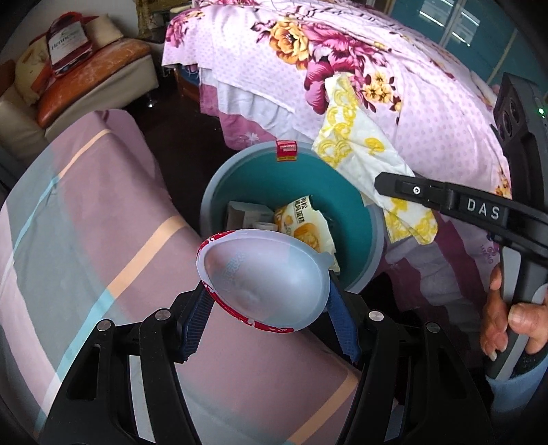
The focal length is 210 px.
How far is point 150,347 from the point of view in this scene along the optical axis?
0.05 meters

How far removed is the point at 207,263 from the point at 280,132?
0.41 meters

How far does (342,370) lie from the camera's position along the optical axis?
0.14 meters

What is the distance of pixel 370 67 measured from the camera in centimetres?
22.5

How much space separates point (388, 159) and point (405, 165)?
0.01 metres

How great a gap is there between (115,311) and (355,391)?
0.718ft

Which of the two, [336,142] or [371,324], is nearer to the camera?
[371,324]

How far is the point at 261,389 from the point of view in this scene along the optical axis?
4.95 inches

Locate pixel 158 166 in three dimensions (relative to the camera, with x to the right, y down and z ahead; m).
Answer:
(-0.260, -0.133, 0.435)

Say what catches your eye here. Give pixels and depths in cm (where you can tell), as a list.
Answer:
- clear plastic cup (264, 277)
- yellow snack wrapper (305, 228): 31.0 cm

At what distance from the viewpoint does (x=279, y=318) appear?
9.3 centimetres

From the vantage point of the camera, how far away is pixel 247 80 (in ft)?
1.20

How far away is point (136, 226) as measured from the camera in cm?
16.7

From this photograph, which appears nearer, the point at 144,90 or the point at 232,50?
the point at 232,50

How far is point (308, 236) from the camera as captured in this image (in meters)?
0.30

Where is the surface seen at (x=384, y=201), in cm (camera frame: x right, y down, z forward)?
(9.0, -1.7, 14.5)

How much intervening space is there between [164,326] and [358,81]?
34.6 centimetres
